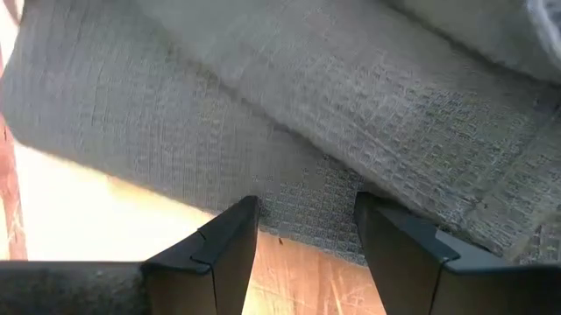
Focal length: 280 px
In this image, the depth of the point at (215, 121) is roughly 11.1 cm.
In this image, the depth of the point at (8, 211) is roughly 12.9 cm.
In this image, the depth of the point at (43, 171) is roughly 12.9 cm.
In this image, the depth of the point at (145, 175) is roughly 11.5 cm.
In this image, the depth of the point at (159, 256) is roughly 6.1 cm.
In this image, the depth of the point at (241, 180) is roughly 11.0 cm.
